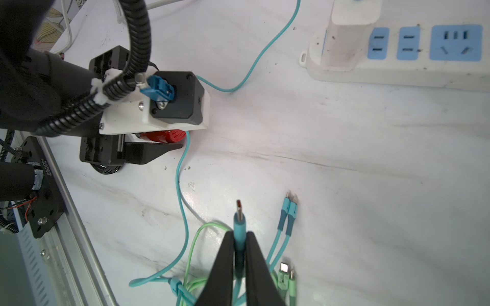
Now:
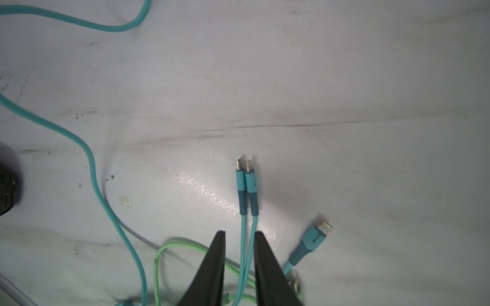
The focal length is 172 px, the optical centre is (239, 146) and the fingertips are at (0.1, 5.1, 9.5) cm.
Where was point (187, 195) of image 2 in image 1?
[235, 192]
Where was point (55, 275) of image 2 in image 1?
[119, 228]
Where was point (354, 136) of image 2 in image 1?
[351, 178]
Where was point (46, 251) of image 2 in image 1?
[122, 208]
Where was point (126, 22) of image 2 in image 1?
[229, 88]
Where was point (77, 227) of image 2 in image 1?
[151, 196]
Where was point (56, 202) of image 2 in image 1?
[145, 176]
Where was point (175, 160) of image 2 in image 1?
[233, 167]
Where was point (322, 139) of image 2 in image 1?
[329, 175]
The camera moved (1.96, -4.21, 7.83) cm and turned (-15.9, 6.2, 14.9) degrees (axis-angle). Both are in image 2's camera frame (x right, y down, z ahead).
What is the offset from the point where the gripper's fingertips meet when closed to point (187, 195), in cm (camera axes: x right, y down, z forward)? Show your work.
Same point in image 1: (235, 192)
Lens distortion: small
Corrected for the turn = (235, 192) rotated by (15.9, -6.2, -14.9) degrees = (222, 146)
Disparity in y = 146 − 195 = -49 px
Pixels from centre = 146 − 146 = 0 px
Depth = (focal length × move down − pixels from centre × move ahead) ÷ disparity = (172 × (-4.21) − 0 × 7.83) ÷ (-49) = (-724.12 − 0) ÷ (-49) = -724.12 ÷ (-49) = 14.8 cm
Right of the camera ≈ -4.5 cm
Down from the camera ≈ 4.0 cm
Offset = (right, down, depth) − fingertips = (-4.5, 4.0, 14.8) − (0.1, 5.1, 9.5) = (-4.6, -1.1, 5.3) cm
Would closing now pinch that exact spot? no
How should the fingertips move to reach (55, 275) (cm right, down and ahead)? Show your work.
Same point in image 1: (119, 228)
Lens distortion: small
Corrected for the turn = (119, 228) rotated by (15.9, -6.2, -14.9) degrees = (124, 208)
Disparity in x = 124 − 55 = 69 px
Pixels from centre = 124 − 239 = -115 px
Depth = (focal length × move right − pixels from centre × move ahead) ÷ disparity = (172 × 1.96 − (-115) × 7.83) ÷ 69 = (337.12 − (-900.45)) ÷ 69 = 1237.57 ÷ 69 = 17.9 cm
Right of the camera ≈ -19.2 cm
Down from the camera ≈ 12.6 cm
Offset = (right, down, depth) − fingertips = (-19.2, 12.6, 17.9) − (0.1, 5.1, 9.5) = (-19.3, 7.5, 8.4) cm
Would closing now pinch that exact spot? no
